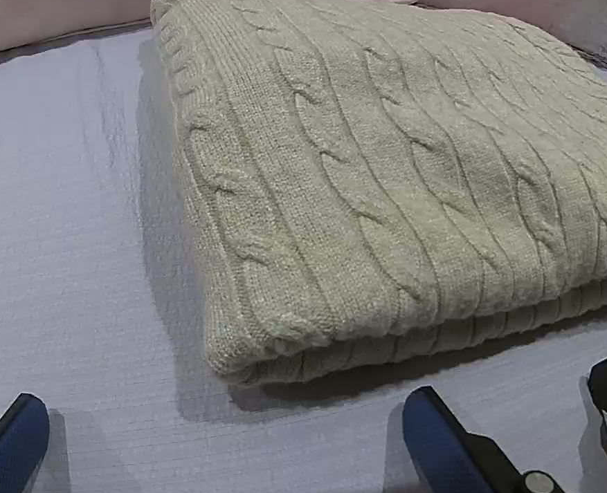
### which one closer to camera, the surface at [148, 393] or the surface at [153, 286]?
the surface at [148, 393]

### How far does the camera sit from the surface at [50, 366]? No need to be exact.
107 millimetres

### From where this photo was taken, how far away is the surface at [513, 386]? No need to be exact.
125 millimetres

